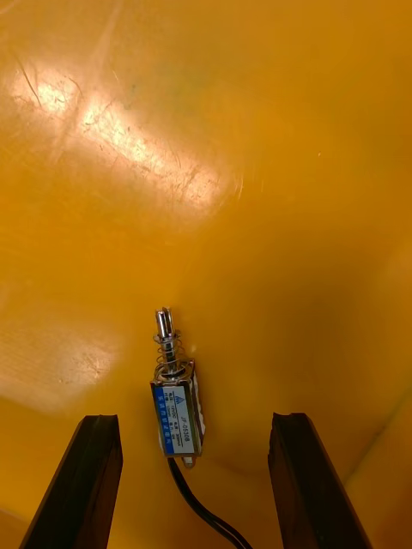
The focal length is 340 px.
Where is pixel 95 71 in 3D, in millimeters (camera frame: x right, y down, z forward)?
(-34, -65, 112)

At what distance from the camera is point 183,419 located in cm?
11.3

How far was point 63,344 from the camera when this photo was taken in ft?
0.424

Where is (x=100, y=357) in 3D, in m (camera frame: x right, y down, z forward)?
(-0.037, 0.035, 0.129)

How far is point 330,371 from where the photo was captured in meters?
0.125

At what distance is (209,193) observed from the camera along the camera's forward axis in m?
0.117

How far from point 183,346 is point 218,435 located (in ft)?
0.129

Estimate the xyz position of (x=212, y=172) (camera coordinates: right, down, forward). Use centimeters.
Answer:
(0.5, -3.2, 11.5)

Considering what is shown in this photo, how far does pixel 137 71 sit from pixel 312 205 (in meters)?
0.074

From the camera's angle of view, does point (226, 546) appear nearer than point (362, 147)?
No

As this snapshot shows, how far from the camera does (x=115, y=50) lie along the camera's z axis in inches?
4.35

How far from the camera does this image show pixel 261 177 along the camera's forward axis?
0.377 feet

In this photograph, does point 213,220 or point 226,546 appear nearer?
point 213,220

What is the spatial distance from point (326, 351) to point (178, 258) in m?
0.064

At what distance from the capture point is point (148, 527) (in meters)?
0.141

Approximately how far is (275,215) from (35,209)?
8.6 centimetres

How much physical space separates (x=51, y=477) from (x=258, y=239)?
0.130 metres

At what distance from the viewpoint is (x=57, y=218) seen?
4.77 inches

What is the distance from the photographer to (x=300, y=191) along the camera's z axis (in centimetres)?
11.5

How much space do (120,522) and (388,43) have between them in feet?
0.676

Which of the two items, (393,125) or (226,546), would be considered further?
(226,546)
